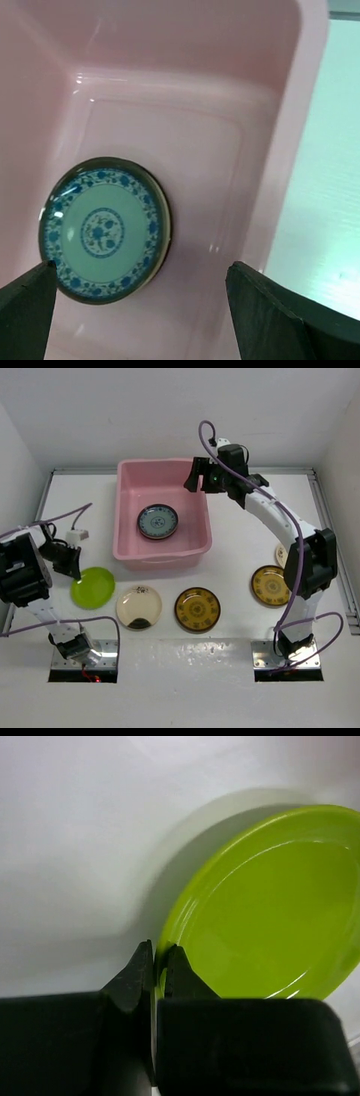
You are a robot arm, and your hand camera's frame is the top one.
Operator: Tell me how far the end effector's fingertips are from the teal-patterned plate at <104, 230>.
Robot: 8.9 in
